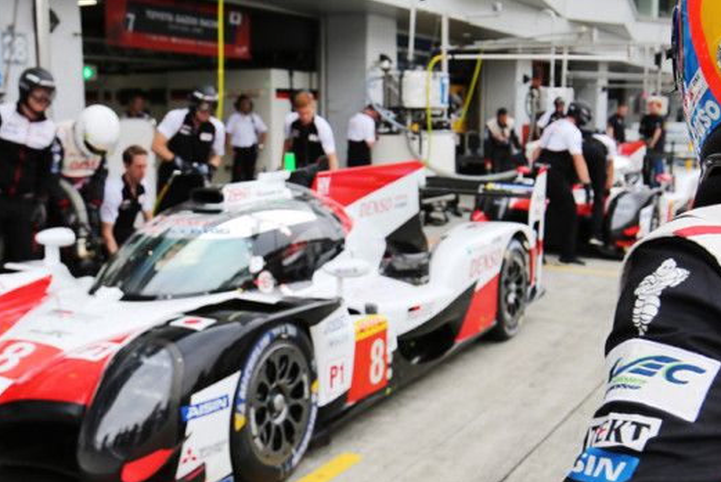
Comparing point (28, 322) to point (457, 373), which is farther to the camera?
point (457, 373)

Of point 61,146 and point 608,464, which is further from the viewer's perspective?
point 61,146

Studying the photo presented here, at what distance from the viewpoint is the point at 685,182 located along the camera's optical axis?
1228 centimetres

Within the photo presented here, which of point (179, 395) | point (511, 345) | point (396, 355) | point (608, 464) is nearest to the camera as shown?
point (608, 464)

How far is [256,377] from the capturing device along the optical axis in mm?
3764

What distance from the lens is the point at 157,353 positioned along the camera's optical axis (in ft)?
11.3

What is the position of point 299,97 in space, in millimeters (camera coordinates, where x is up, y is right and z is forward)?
(1652, -699, 10849)

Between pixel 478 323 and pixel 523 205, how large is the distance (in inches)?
85.2

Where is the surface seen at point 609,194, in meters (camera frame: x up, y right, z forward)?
(0.55, 2.97, 10.92)

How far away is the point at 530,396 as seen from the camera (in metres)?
5.34

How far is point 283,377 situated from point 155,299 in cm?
77

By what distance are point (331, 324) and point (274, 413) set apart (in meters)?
0.58

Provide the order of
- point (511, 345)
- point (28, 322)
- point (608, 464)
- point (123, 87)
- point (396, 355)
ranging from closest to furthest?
point (608, 464) < point (28, 322) < point (396, 355) < point (511, 345) < point (123, 87)

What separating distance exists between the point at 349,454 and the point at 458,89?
67.8 feet

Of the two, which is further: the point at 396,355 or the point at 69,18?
the point at 69,18

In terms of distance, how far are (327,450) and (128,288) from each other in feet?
4.04

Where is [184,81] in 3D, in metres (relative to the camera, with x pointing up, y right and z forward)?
(2.88, -3.17, 17.04)

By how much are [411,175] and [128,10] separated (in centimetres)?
726

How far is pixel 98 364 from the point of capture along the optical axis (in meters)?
3.62

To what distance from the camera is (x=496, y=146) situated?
15562 millimetres

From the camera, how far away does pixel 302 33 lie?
54.3 feet

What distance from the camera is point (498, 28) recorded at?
2106cm

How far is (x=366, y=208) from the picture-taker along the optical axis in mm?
5740
